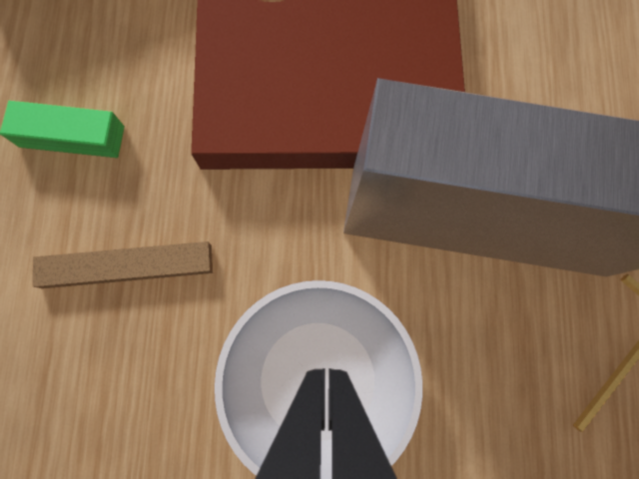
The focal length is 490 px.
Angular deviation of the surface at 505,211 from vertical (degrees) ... 0°
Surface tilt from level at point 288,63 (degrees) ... 0°
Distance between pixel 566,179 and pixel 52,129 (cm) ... 25.1 cm
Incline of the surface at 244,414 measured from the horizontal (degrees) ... 52°
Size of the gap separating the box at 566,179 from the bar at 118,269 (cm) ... 7.4 cm
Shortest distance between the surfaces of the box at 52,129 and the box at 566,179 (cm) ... 13.4 cm
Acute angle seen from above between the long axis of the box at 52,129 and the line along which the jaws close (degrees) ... 5°
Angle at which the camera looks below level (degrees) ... 78°
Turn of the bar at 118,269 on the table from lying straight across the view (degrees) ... 6°
